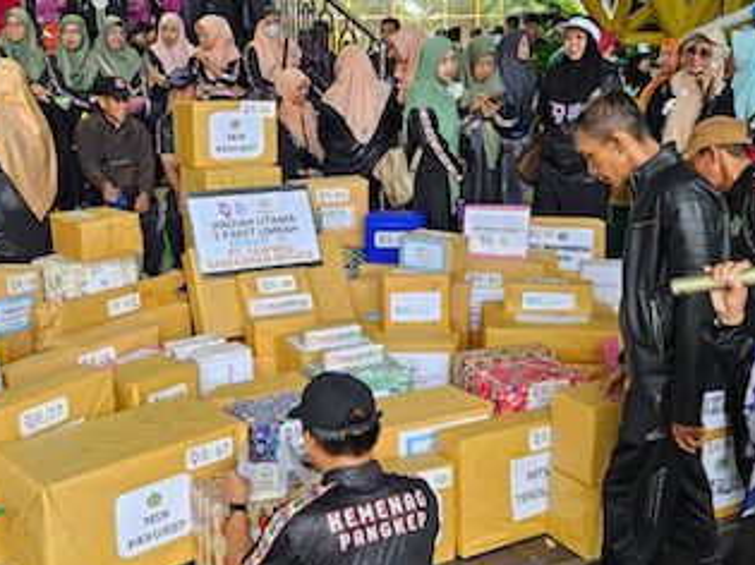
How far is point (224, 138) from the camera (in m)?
3.40
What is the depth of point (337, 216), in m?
3.68
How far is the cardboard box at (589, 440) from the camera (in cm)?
249.8
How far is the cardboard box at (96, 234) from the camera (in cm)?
315.6
